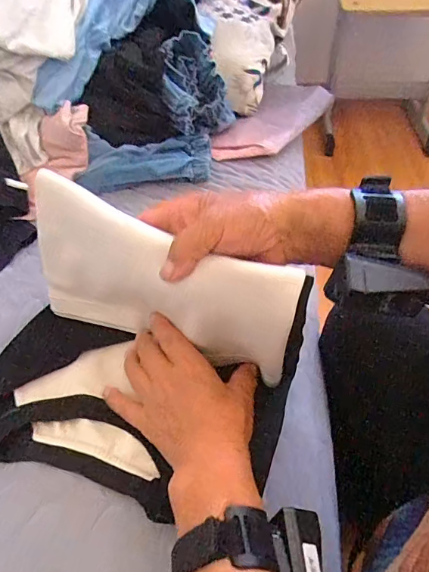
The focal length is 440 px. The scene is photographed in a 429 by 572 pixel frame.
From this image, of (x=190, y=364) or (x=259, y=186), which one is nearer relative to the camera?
(x=190, y=364)

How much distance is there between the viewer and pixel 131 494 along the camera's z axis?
0.326 m

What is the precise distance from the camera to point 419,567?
0.241m

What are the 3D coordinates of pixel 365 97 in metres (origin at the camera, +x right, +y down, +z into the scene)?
(0.500, -0.617, 1.489)

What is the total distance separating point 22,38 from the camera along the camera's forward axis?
52.9 centimetres

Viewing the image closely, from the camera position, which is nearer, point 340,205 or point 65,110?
point 340,205

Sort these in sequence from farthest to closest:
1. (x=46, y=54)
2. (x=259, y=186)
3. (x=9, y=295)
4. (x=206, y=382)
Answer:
(x=259, y=186), (x=46, y=54), (x=9, y=295), (x=206, y=382)

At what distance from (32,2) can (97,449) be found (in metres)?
0.521

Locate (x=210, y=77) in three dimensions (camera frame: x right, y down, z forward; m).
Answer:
(-0.005, -0.277, 0.606)

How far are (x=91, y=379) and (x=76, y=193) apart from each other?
0.531 feet

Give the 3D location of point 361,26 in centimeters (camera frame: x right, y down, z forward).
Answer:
(37.6, -66.3, 116.7)

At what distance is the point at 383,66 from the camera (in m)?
1.360

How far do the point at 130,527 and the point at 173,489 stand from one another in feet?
0.180

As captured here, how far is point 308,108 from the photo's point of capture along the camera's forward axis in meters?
0.717

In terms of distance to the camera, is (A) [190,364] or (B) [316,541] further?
(A) [190,364]

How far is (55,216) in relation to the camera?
1.233 feet

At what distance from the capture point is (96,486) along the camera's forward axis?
0.332 m

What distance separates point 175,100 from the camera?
0.593 metres

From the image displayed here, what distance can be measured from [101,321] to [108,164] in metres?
0.248

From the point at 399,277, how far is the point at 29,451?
316 millimetres

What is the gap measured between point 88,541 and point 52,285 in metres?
0.237

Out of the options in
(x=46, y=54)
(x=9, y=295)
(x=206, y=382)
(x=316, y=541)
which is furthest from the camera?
(x=46, y=54)

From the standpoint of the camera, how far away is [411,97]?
154.1 cm
